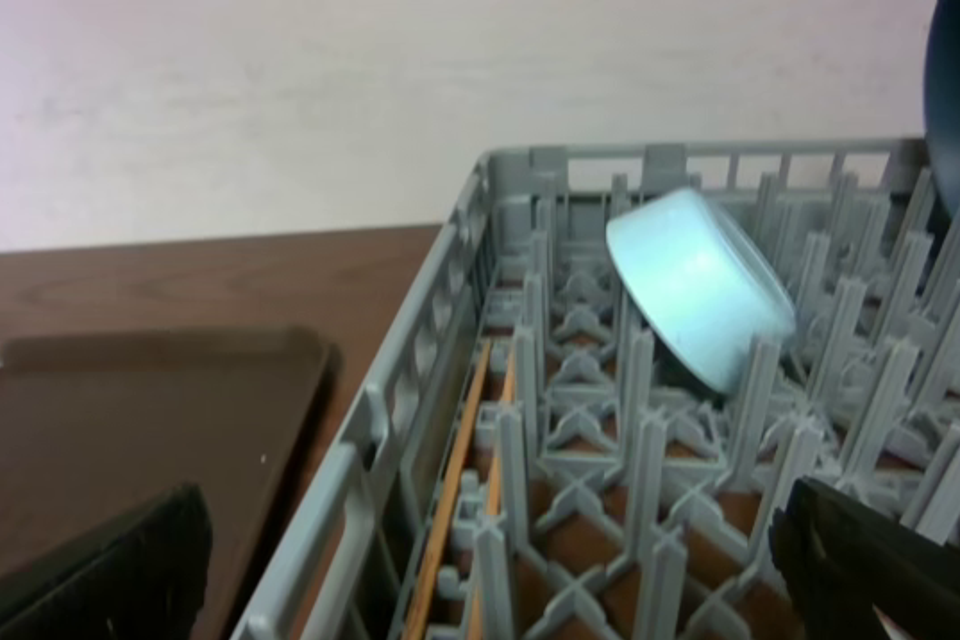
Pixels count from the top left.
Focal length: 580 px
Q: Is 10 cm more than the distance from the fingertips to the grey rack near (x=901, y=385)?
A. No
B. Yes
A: A. No
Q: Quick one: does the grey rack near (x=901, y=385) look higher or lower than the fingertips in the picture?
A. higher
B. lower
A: A. higher
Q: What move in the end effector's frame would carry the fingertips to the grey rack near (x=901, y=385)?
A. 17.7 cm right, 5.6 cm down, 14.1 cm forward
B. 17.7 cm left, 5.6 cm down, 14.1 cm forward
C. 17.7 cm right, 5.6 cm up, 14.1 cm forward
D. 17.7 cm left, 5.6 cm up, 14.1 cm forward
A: A. 17.7 cm right, 5.6 cm down, 14.1 cm forward
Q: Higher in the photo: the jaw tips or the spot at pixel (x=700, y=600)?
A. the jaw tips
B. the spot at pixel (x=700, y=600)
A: A. the jaw tips
